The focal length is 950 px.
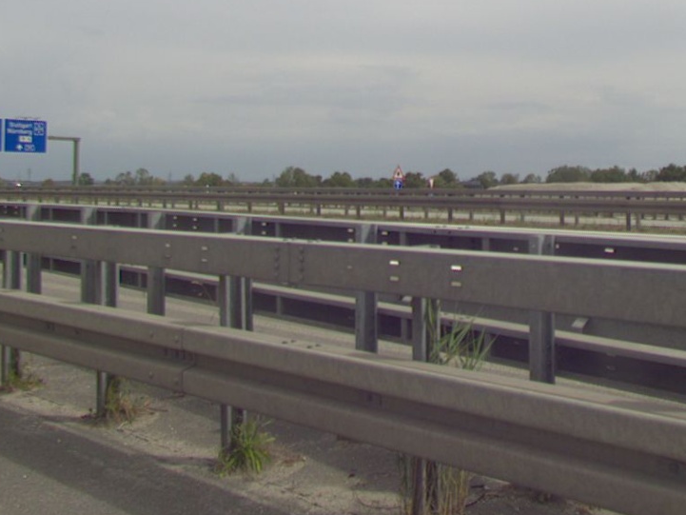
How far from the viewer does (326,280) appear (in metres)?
13.7

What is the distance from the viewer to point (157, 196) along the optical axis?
3920cm

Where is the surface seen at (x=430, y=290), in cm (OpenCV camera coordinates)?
(115, 41, 1221)

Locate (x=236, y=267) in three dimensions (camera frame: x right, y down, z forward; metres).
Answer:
(-1.72, 0.13, 16.24)

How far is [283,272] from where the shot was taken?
15064 millimetres

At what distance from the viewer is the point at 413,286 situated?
1269cm

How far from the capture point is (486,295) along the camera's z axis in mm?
11502

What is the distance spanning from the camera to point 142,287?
7.95 meters

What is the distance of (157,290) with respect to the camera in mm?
7927

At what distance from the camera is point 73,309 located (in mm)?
11429

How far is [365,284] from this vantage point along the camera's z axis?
13.2 meters
